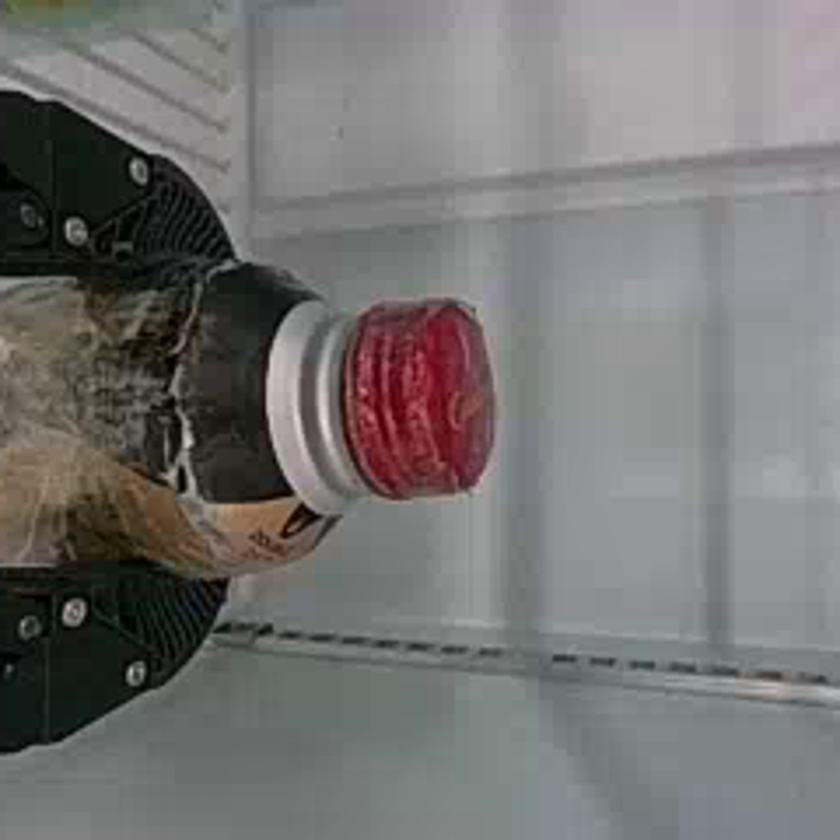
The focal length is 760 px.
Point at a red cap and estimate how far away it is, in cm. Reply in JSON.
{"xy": [421, 383], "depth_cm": 11.2}
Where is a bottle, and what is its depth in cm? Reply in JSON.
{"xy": [152, 411], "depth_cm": 12.3}
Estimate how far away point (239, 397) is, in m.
0.119
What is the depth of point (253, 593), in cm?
34.4
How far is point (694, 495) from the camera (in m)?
0.304
